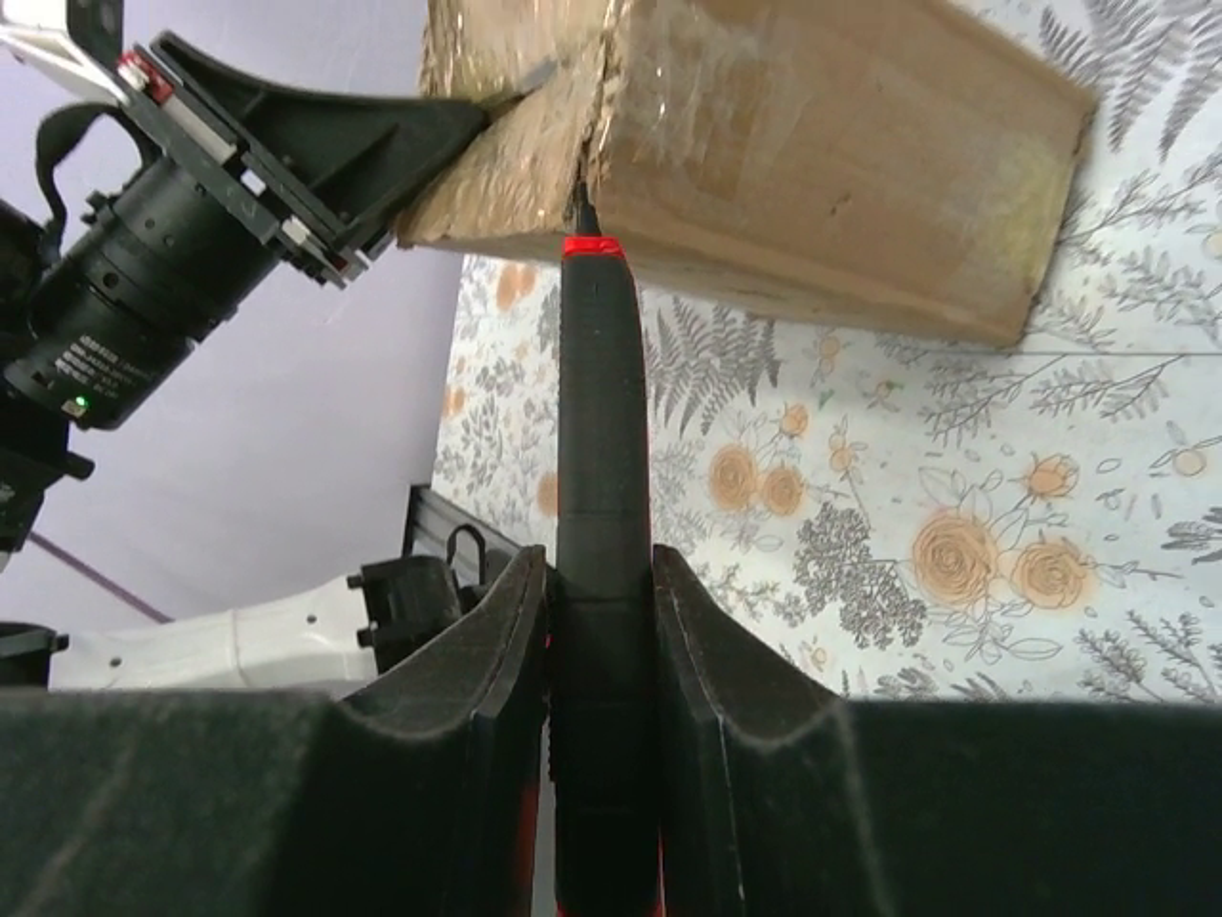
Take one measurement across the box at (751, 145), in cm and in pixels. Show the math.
True size ≈ 22.3 cm
Edges: (503, 114), (1068, 185)
Size in pixels = √((1068 − 503)² + (185 − 114)²) = 569 px
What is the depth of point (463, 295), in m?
0.81
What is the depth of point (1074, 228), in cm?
29.9
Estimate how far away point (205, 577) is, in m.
0.76
